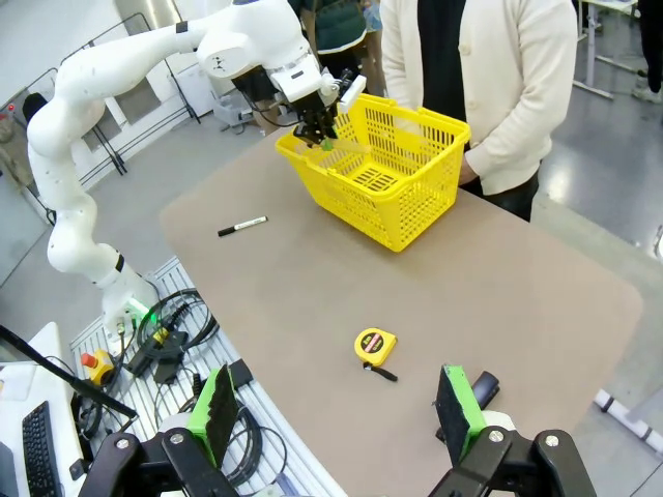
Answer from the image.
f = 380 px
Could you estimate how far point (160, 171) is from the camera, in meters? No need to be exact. 3.43 m.
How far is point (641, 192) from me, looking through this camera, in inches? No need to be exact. 67 in.
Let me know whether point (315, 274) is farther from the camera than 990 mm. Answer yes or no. No.
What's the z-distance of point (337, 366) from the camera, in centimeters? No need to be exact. 62 cm.
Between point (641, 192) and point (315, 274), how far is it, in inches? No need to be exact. 87 in.
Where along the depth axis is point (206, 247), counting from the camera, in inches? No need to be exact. 37 in.
